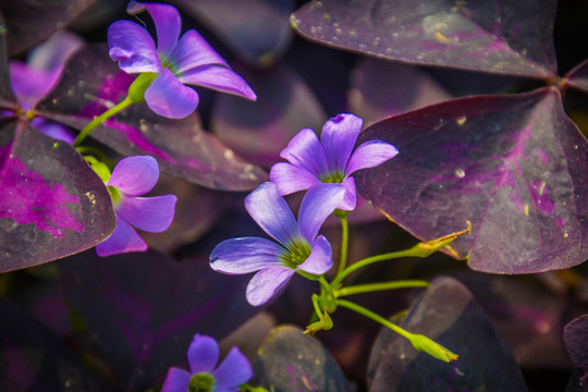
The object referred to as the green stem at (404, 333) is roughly 0.02 m long.
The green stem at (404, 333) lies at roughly 0.11 m from the camera.
